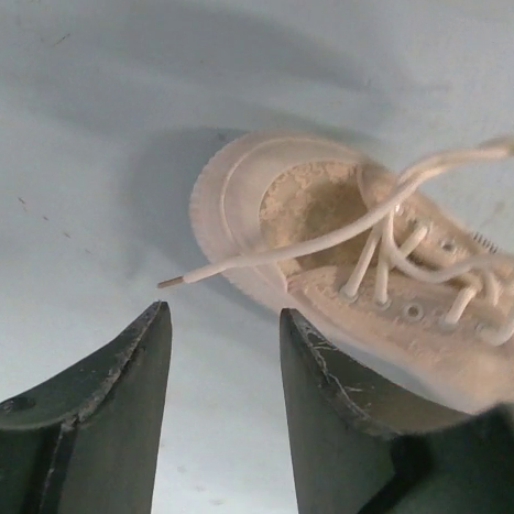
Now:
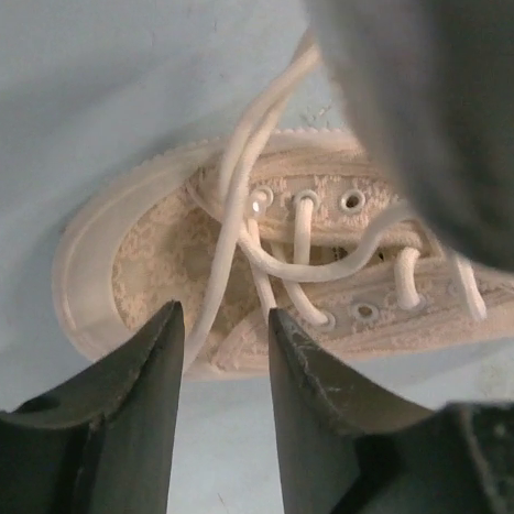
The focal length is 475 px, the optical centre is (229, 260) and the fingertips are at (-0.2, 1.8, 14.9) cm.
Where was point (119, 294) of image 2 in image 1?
[271, 191]
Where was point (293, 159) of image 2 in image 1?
[425, 203]
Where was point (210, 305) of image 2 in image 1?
[328, 240]
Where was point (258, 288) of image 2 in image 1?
[364, 252]
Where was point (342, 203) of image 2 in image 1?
[442, 243]
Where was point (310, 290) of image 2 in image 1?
[393, 276]
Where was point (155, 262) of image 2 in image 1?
[301, 194]
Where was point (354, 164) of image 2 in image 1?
[455, 230]
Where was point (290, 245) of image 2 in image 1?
[399, 242]
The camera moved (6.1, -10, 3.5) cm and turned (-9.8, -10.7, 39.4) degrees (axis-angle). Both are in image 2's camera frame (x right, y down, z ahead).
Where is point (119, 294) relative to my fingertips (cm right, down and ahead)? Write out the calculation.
Match in image 1: (271, 191)
Lens distortion: small
With the camera's turn undone = (271, 191) rotated by (9.8, 10.7, -39.4) degrees = (274, 66)
Parallax in y = 66 - 294 = -228 px
Pixels from centre = 66 - 260 = -194 px
Depth = (focal length * move down - pixels from centre * move ahead) / parallax = (475 * (-10) - (-194) * 3.5) / (-228) = (-4750 - (-679)) / (-228) = -4071 / (-228) = 17.9 cm
Right of the camera = (x - centre x) * depth / focal length = (119 - 229) * 17.9 / 475 = -4.1 cm
Down from the camera = (y - centre y) * depth / focal length = (294 - 260) * 17.9 / 475 = 1.3 cm
From the fingertips = (right, down, depth) - fingertips = (-4.1, 1.3, 17.9) - (-0.2, 1.8, 14.9) = (-3.9, -0.5, 3.0) cm
Is that point where the fingertips would close? no
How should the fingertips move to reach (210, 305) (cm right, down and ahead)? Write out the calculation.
Match in image 1: (328, 240)
Lens distortion: small
With the camera's turn undone = (328, 240) rotated by (9.8, 10.7, -39.4) degrees = (356, 65)
Parallax in y = 65 - 305 = -240 px
Pixels from centre = 65 - 260 = -195 px
Depth = (focal length * move down - pixels from centre * move ahead) / parallax = (475 * (-10) - (-195) * 3.5) / (-240) = (-4750 - (-682.5)) / (-240) = -4067.5 / (-240) = 16.9 cm
Right of the camera = (x - centre x) * depth / focal length = (210 - 229) * 16.9 / 475 = -0.7 cm
Down from the camera = (y - centre y) * depth / focal length = (305 - 260) * 16.9 / 475 = 1.6 cm
From the fingertips = (right, down, depth) - fingertips = (-0.7, 1.6, 16.9) - (-0.2, 1.8, 14.9) = (-0.5, -0.2, 2.0) cm
Is that point where the fingertips would close? maybe
